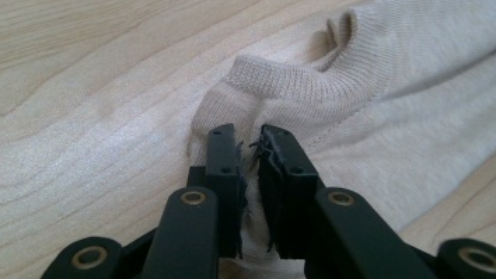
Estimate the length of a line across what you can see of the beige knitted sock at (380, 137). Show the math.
True size ≈ 8.4 cm
Edge pixels: (330, 21), (415, 216)
Size in pixels = √((415 − 330)² + (216 − 21)²) = 213 px
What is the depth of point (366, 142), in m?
0.105
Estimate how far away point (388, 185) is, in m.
0.099
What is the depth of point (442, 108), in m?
0.116
